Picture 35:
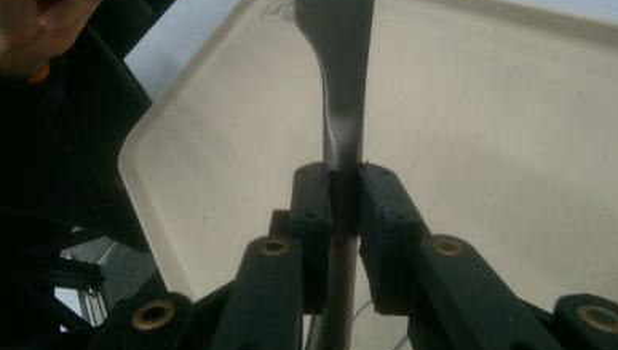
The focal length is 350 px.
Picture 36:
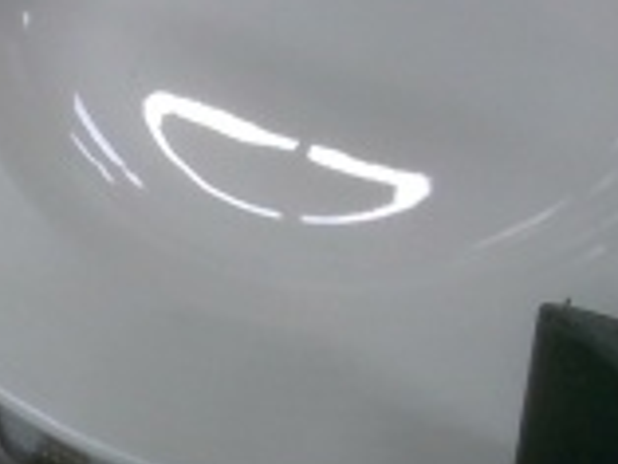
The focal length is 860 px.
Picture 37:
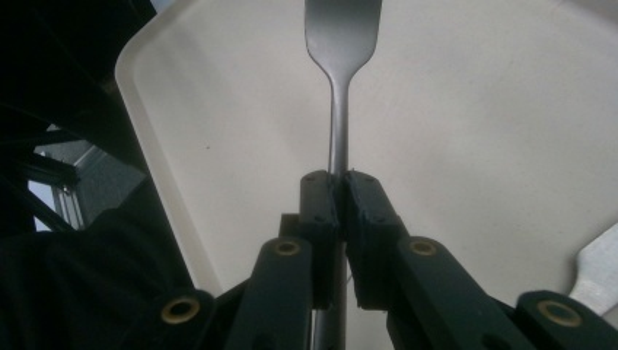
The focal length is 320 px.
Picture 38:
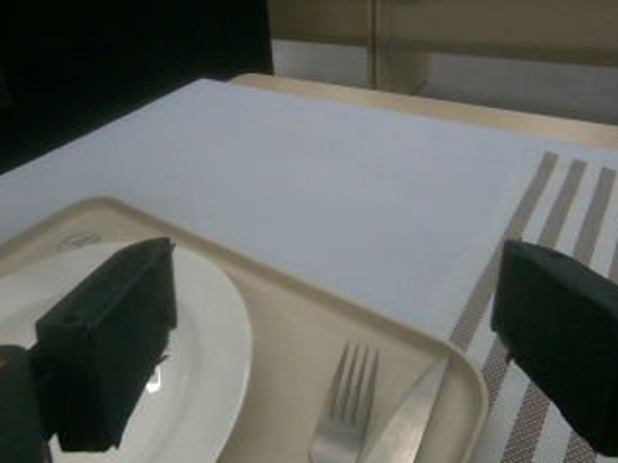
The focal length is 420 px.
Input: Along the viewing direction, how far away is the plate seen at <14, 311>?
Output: 269 mm
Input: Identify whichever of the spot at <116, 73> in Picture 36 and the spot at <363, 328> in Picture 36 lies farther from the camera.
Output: the spot at <116, 73> in Picture 36
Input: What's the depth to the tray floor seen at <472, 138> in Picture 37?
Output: 166 mm
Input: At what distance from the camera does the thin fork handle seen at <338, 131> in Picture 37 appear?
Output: 99 mm
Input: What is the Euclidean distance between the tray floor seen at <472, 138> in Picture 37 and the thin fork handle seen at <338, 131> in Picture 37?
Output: 102 mm
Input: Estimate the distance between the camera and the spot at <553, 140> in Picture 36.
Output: 170 mm
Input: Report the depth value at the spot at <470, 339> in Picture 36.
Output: 147 mm
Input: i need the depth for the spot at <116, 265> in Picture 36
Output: 150 mm
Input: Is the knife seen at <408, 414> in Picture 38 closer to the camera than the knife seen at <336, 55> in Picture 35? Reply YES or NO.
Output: NO
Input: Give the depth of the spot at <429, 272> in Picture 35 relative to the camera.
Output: 65 mm
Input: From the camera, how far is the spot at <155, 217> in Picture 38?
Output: 351 mm
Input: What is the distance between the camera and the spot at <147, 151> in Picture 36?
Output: 170 mm
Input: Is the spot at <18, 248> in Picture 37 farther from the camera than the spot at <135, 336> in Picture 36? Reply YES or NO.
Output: YES
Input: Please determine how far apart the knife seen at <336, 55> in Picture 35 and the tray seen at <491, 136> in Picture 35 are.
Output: 131 mm
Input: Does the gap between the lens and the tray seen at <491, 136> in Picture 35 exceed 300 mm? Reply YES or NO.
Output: NO
